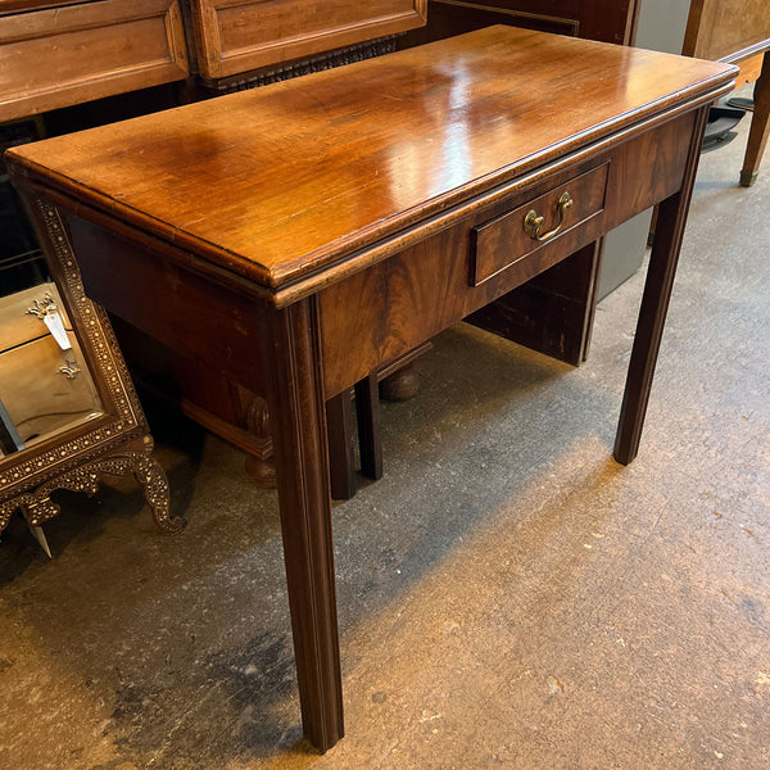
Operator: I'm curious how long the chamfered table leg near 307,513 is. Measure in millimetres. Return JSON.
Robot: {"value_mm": 600}
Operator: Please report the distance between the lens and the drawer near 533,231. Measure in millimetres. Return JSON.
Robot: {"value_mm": 1930}
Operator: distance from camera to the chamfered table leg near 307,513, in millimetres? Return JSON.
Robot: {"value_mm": 1801}
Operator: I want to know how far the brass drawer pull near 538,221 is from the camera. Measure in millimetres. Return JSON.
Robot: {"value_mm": 1926}
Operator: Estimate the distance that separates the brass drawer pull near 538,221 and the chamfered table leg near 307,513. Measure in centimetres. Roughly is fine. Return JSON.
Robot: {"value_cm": 54}
